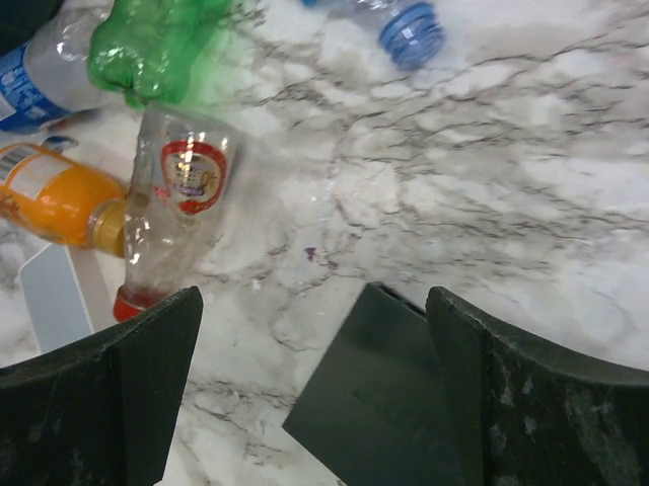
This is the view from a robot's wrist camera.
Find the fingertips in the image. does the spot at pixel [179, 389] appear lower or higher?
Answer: Lower.
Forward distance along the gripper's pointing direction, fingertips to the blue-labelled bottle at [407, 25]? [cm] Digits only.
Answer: 13.6
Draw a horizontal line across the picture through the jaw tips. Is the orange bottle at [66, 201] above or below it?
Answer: Above.
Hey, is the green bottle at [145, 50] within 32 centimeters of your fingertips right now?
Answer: Yes.
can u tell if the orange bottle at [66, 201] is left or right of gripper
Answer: left
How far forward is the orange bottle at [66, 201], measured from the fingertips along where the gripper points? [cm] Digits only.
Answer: 11.6
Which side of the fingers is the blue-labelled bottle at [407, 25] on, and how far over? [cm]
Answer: right 4.7
